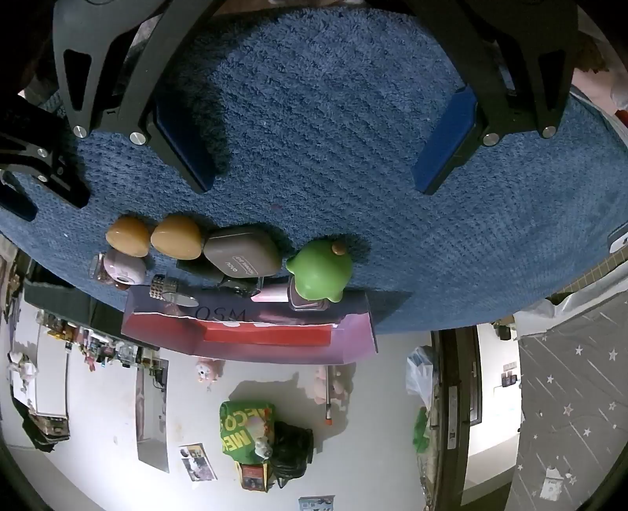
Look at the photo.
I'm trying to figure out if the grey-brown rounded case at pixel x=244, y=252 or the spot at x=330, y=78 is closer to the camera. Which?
The spot at x=330, y=78.
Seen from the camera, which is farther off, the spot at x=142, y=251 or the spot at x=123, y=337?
The spot at x=123, y=337.
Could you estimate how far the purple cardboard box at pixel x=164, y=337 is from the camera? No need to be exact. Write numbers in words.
Three hundred thirty-six millimetres.
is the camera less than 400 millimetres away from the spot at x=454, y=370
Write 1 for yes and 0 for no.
0
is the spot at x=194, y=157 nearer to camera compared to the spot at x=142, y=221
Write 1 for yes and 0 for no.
1
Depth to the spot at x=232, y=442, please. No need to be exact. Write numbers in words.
Nine hundred ninety-seven millimetres.
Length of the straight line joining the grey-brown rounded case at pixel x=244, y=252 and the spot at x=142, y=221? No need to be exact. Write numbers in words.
Eighty-four millimetres.
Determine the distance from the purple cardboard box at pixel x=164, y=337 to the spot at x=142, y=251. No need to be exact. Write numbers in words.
Two hundred sixty-four millimetres.
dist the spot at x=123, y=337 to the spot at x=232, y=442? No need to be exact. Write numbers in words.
Eight hundred forty-eight millimetres.
